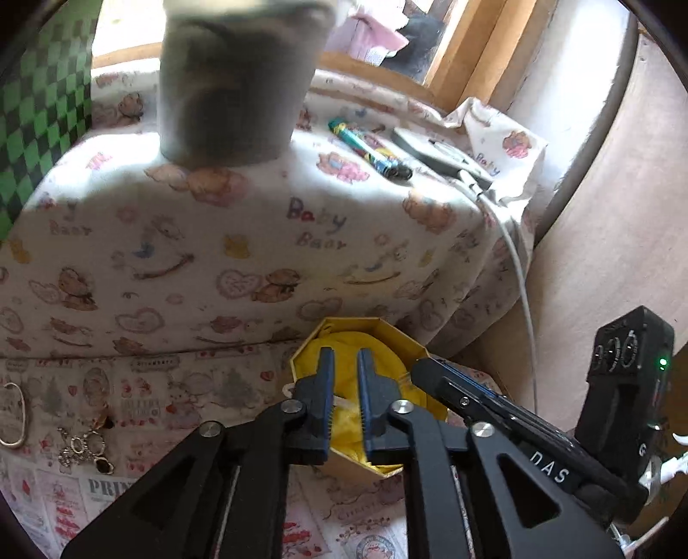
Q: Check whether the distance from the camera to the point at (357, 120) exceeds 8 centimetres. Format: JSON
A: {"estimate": true}
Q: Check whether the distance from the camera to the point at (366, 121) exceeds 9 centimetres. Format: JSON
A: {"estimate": true}
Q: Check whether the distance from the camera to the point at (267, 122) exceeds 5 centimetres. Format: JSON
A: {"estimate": true}
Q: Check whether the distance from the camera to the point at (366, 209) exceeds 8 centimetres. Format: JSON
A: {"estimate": true}
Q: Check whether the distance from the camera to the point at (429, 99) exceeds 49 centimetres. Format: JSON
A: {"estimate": false}
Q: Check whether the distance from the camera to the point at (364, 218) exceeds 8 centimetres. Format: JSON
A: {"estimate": true}
